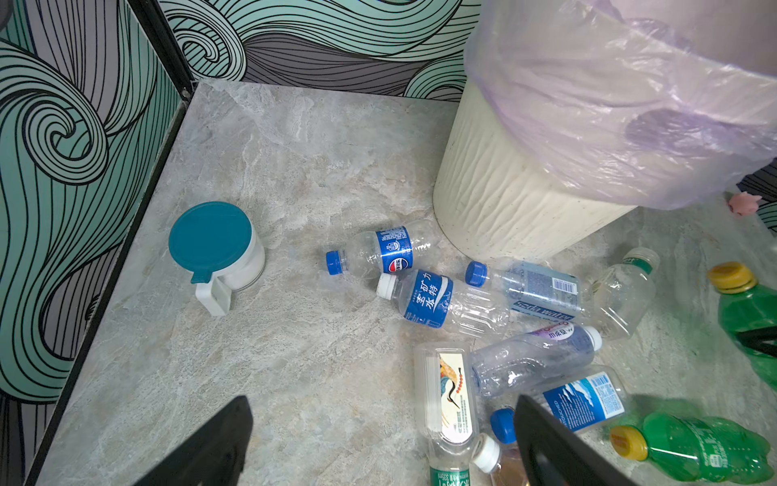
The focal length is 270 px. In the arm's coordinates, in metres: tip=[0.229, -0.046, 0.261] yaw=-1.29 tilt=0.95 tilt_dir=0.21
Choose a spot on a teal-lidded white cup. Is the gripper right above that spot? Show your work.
Teal-lidded white cup: at (216, 252)
Going straight down, the gripper lands at: (358, 404)
Offset right in the picture ≈ -0.163 m
Offset up in the picture ≈ 0.141 m
Picture right, in the arm's axes = (cos(yaw), sin(yaw)) = (cos(-1.29), sin(-1.29)) = (0.277, -0.961)
Picture up, in the arm's axes = (-sin(yaw), cos(yaw)) = (0.961, 0.277)
Move = offset right × picture right + offset up × picture up = -0.163 × (0.277, -0.961) + 0.141 × (0.961, 0.277) = (0.090, 0.196) m
Goal = tip + move = (0.229, -0.046) + (0.090, 0.196) = (0.319, 0.150) m
Distance to move = √(0.090² + 0.196²) = 0.216 m
Lined up (within 0.02 m)? 0.216 ≥ 0.02, so no
